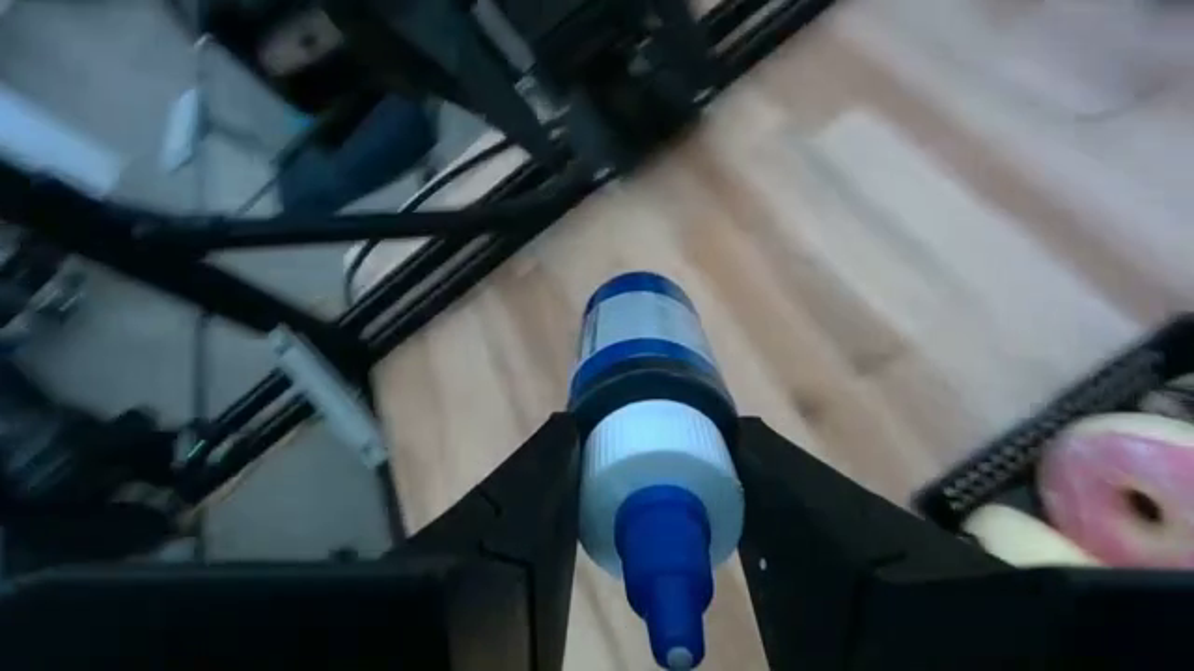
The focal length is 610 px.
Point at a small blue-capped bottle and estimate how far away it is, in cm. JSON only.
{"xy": [648, 397], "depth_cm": 10.1}
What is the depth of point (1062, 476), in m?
0.288
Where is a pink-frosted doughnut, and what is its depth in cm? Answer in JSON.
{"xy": [1116, 463], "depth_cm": 26.6}
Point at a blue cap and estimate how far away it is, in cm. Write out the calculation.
Position in the image: (661, 524)
Edge pixels: (623, 579), (711, 574)
Apparent size = sqrt((711 - 623)^2 + (579 - 574)^2) = 88 px
Real size: about 1.1 cm
Distance = focal length * real size / apparent size = 610 * 1.1 / 88 = 7.6 cm
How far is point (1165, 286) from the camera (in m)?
0.330
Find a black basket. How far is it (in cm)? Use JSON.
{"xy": [993, 476], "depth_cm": 29.8}
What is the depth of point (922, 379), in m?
0.370
